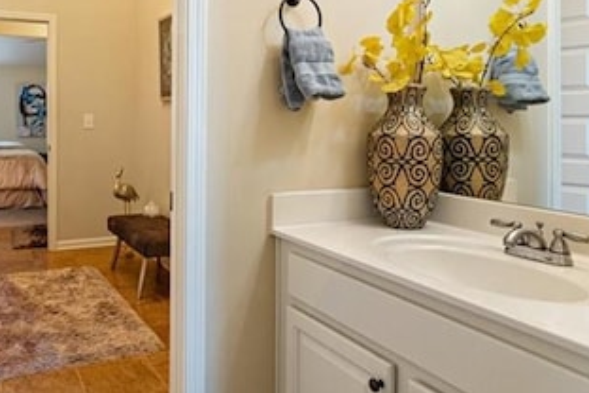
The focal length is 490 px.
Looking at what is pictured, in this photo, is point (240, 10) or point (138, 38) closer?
point (240, 10)

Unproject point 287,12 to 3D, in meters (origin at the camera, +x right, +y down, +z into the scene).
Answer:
(-0.03, -0.61, 1.56)

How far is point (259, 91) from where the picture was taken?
1543 millimetres

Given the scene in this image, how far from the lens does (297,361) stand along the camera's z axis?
159 cm

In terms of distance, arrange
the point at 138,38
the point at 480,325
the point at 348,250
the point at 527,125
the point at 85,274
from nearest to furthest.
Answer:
the point at 480,325
the point at 348,250
the point at 527,125
the point at 85,274
the point at 138,38

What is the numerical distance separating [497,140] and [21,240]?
423 cm

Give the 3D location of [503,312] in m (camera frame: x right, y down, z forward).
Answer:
(0.36, 0.20, 1.04)

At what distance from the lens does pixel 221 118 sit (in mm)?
1477

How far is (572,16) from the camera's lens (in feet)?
4.95

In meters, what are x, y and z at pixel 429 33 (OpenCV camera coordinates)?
(0.46, -0.60, 1.82)

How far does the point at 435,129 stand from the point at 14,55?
801 cm

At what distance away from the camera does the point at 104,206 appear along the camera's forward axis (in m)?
4.37

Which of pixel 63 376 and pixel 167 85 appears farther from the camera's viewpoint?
pixel 167 85

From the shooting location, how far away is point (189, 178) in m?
1.43

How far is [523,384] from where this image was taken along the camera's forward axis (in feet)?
3.40

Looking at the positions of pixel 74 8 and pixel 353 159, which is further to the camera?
pixel 74 8

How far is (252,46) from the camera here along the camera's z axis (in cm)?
150

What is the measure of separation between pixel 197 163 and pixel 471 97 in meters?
0.93

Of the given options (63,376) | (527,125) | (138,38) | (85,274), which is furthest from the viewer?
(138,38)

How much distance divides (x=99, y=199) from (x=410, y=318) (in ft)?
12.3

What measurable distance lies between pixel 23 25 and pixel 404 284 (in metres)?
4.64

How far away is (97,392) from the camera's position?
2.16 m

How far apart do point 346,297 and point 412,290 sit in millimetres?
228
